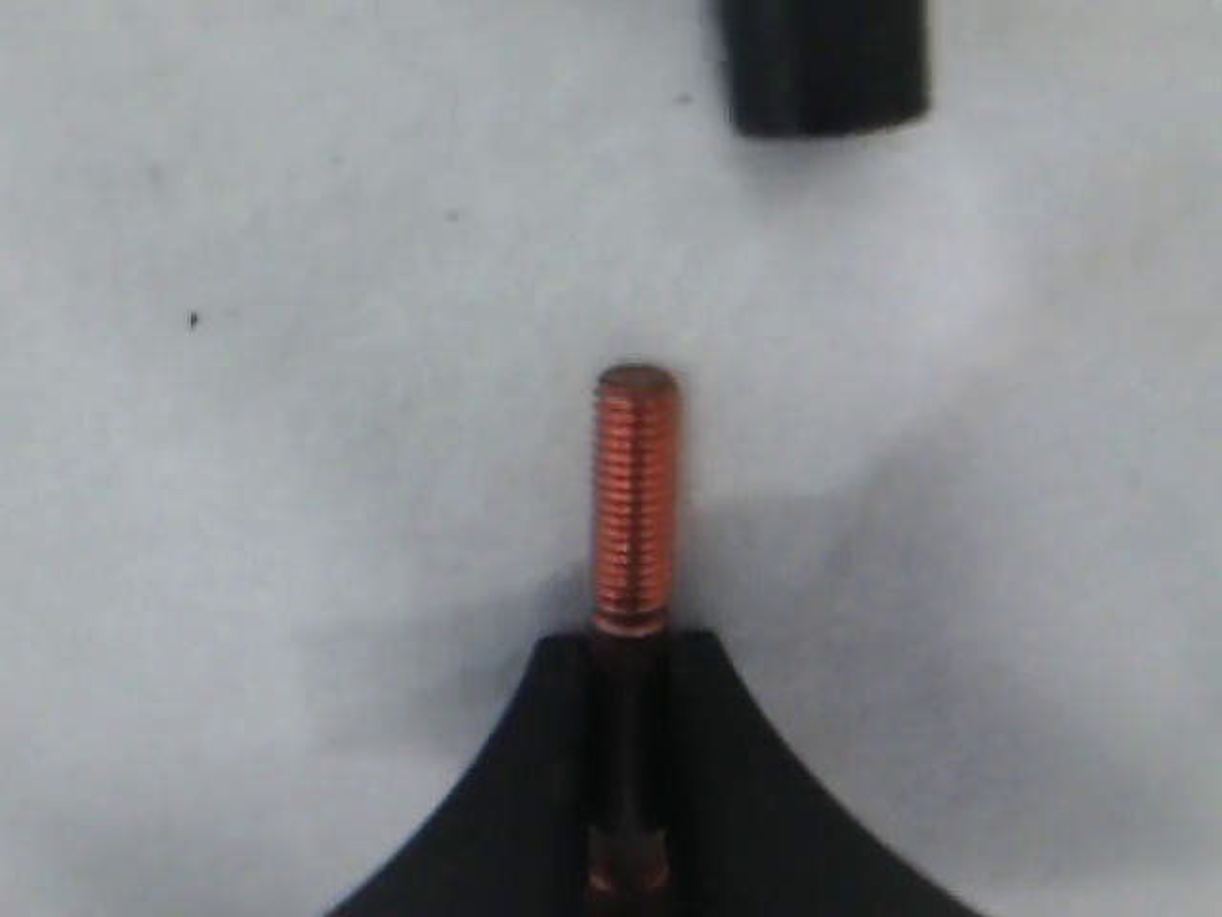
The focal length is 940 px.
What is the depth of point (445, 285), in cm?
10.4
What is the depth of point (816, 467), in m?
0.113
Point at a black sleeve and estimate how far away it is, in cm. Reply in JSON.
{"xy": [823, 67], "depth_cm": 7.9}
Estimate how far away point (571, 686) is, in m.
0.101
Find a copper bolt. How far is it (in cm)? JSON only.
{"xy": [634, 501], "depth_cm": 10.1}
